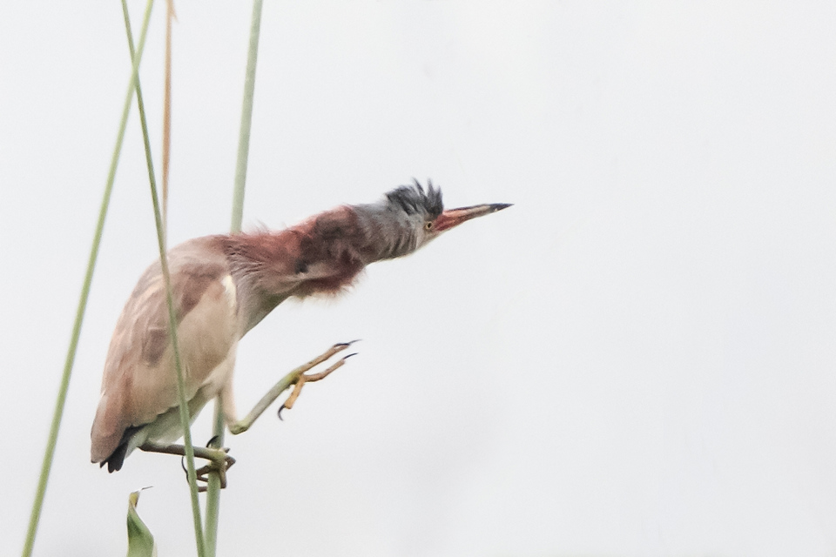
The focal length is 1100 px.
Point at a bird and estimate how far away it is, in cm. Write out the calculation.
Location: (240, 305)
Opposite edges: (91, 431), (432, 184)
Span in the image = sqrt((432 - 91)^2 + (431 - 184)^2) = 421 px
Real span: about 26.5 cm
Depth = focal length * real span / span in the image = 1100 * 26.5 / 421 = 69.2 cm
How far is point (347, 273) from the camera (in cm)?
71.0
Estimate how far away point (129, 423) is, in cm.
66.0
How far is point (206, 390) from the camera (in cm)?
68.0
